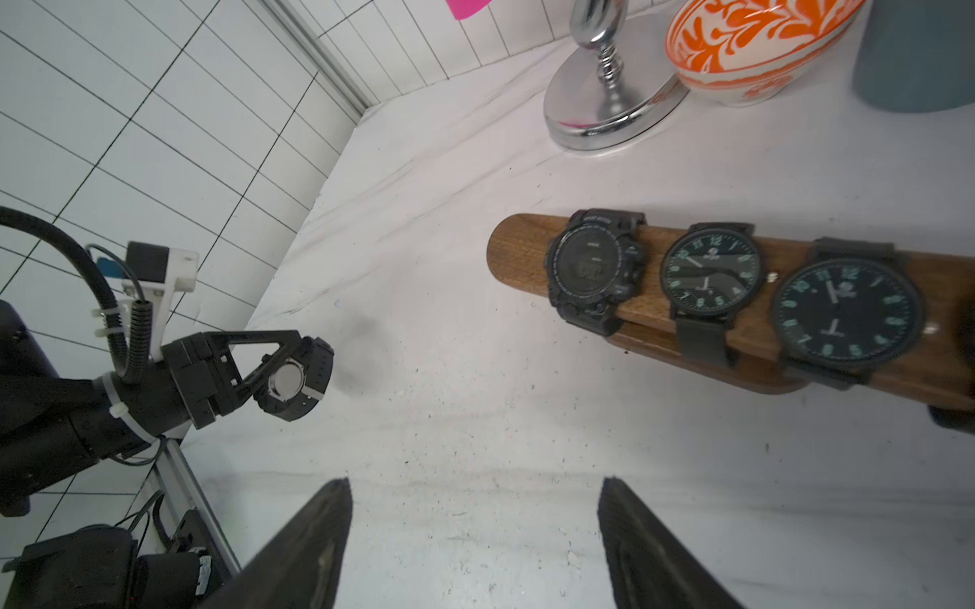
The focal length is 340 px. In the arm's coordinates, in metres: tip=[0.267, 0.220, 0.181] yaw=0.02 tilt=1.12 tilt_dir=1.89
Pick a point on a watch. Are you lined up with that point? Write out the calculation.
Watch: pixel (597, 255)
Spot straight below the gripper: (613, 524)
Gap right in the picture: about 0.038 m (measured parallel to the ground, though from here the point appears left of the landing spot)
Gap up in the picture: about 0.114 m
Picture right, in the arm's axes = (cos(yaw), sin(yaw)) = (cos(0.02), sin(0.02)) = (1.000, 0.020)
Picture up, in the arm's axes = (-sin(yaw), cos(yaw)) = (-0.020, 1.000)
Move = gap right * picture right + gap up * picture up = 0.038 * (1.000, 0.020) + 0.114 * (-0.020, 1.000) = (0.036, 0.115) m
Goal = tip + move = (0.267, 0.220) + (0.036, 0.115) = (0.303, 0.335) m
Distance to move = sqrt(0.036^2 + 0.115^2) = 0.121 m
Lined up (within 0.02 m)? 0.121 >= 0.02, so no
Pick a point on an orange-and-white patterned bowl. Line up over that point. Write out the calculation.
Orange-and-white patterned bowl: pixel (743, 47)
Spot straight below the gripper: (613, 524)
Gap right in the picture: about 0.177 m
Gap up in the picture: about 0.311 m
Picture right, in the arm's axes = (cos(yaw), sin(yaw)) = (cos(0.02), sin(0.02)) = (1.000, 0.020)
Picture up, in the arm's axes = (-sin(yaw), cos(yaw)) = (-0.020, 1.000)
Move = gap right * picture right + gap up * picture up = 0.177 * (1.000, 0.020) + 0.311 * (-0.020, 1.000) = (0.171, 0.315) m
Goal = tip + move = (0.267, 0.220) + (0.171, 0.315) = (0.438, 0.535) m
Distance to move = sqrt(0.171^2 + 0.315^2) = 0.358 m
Already lined up (within 0.02 m)? 0.358 >= 0.02, so no
